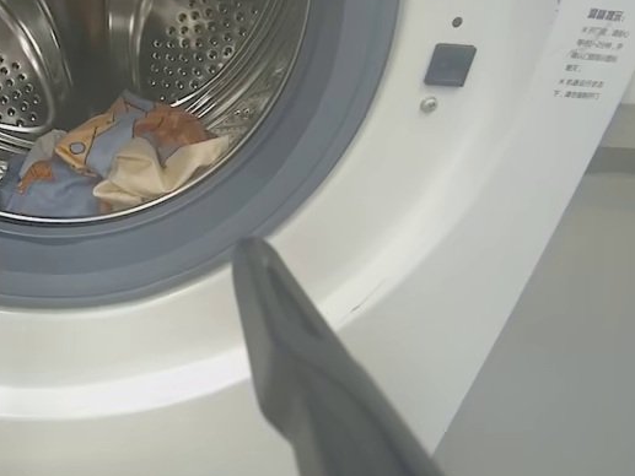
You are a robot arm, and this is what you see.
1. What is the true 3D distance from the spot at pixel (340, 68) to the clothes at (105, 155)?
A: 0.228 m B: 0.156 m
A: 0.228 m
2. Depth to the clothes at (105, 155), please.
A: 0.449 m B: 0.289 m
A: 0.449 m
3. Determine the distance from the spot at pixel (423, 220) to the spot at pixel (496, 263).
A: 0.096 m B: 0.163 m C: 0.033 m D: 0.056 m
D: 0.056 m
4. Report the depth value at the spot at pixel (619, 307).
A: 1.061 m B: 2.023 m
A: 1.061 m
